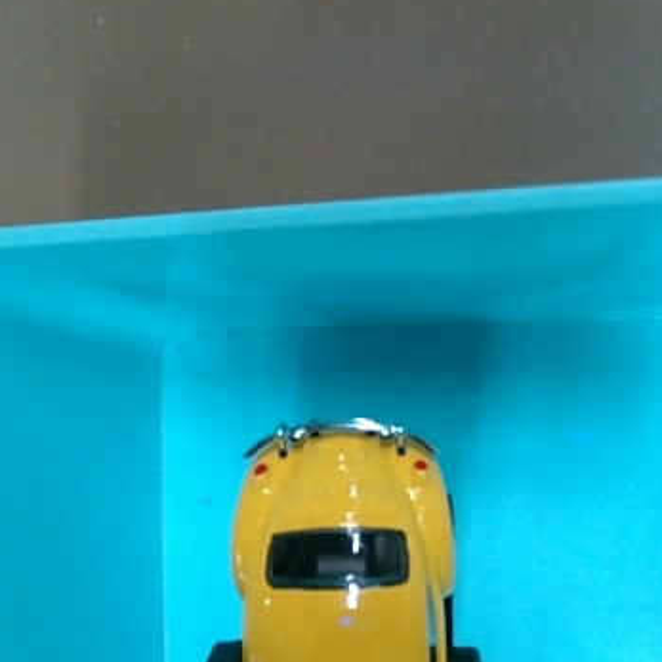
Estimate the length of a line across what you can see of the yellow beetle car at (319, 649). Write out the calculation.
Real size: about 4.1 cm
Opposite edges: (241, 651), (451, 646)
Size in pixels = sqrt((451 - 241)^2 + (651 - 646)^2) = 210 px
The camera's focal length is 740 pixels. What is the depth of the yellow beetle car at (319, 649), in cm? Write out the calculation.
Distance from the camera = focal length * real size / size in pixels = 740 * 4.1 / 210 = 14.4 cm
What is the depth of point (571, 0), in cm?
22.1
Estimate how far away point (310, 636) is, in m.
0.140
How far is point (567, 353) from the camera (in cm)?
22.1
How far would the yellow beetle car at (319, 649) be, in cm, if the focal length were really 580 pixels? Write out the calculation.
Distance from the camera = focal length * real size / size in pixels = 580 * 4.1 / 210 = 11.3 cm
